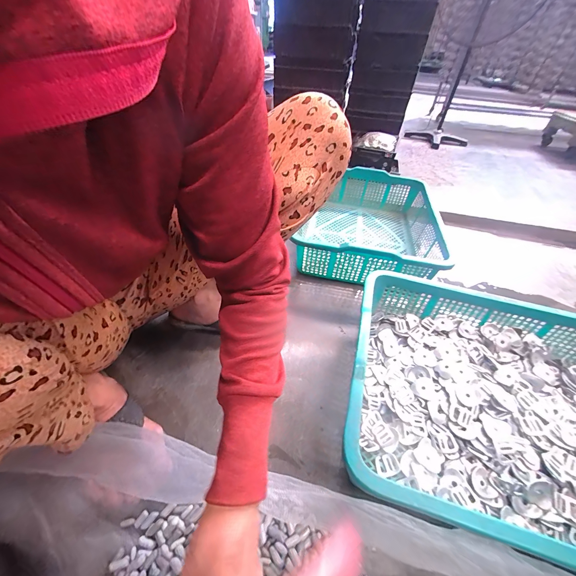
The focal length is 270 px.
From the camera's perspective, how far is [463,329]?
50.2 cm

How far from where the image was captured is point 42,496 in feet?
1.063

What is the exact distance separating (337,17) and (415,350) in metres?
1.493

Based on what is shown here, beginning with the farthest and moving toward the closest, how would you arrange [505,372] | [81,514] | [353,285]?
[353,285], [505,372], [81,514]

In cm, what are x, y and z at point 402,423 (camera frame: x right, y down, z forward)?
(17.8, 21.1, 41.3)

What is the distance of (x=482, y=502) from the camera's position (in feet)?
1.151

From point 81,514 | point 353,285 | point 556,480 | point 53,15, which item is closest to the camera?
point 53,15

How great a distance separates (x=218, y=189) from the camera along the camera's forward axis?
0.184 m

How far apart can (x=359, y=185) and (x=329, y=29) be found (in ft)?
2.865

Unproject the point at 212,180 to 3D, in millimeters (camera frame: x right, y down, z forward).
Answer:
(-51, -73, 180)

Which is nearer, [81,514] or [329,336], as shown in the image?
[81,514]

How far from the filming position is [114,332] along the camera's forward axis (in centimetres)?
33.1

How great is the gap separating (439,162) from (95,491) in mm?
2706

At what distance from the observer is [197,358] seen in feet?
1.639

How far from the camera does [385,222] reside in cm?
89.3

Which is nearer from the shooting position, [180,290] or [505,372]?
[180,290]

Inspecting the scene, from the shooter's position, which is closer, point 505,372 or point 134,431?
point 134,431

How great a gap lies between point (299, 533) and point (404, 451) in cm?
18.6

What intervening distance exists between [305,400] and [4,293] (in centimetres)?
40.6

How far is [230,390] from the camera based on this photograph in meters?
0.248

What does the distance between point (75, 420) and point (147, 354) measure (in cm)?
23.7

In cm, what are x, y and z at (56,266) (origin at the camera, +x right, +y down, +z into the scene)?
(-12.8, -1.2, 14.6)

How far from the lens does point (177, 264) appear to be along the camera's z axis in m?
0.374
